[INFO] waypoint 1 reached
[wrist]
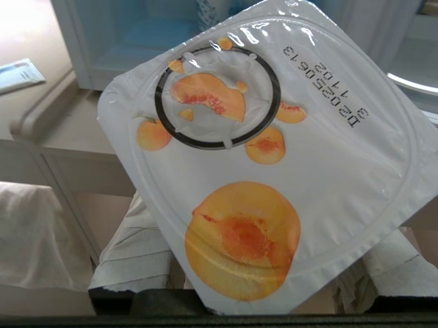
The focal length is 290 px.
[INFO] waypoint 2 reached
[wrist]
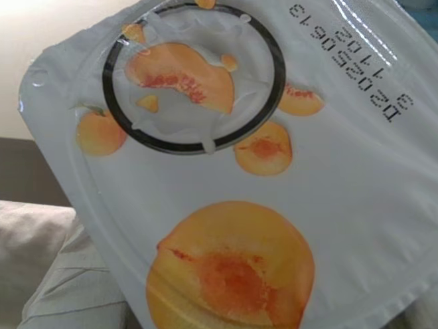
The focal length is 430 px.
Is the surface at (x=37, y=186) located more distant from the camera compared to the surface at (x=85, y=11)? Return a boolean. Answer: False
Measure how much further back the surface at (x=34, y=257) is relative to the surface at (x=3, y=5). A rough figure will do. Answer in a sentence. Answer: Depth difference is 4 inches.
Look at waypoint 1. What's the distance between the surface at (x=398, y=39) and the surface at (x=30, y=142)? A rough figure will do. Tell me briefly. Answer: Estimated: 17 inches.
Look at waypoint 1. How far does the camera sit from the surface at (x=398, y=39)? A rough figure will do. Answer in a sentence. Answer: I'd estimate 12 inches.
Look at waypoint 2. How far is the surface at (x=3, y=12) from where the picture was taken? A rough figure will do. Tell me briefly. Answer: About 22 inches.
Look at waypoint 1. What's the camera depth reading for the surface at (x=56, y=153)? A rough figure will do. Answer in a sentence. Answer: It's about 16 inches away.
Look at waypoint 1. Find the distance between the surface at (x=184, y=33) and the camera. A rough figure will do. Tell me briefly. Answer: 20 inches, roughly.
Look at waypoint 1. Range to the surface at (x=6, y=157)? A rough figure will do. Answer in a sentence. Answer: The depth is 17 inches.
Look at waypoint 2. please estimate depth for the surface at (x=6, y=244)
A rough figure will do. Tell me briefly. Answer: Somewhere near 28 inches.
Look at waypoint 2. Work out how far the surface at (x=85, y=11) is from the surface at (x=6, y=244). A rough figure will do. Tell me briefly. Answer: Looks like 16 inches.
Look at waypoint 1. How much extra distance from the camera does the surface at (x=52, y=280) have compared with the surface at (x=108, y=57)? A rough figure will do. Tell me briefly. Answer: 12 inches, approximately.
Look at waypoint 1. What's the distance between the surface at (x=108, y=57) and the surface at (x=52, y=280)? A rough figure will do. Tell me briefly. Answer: Looks like 24 inches.
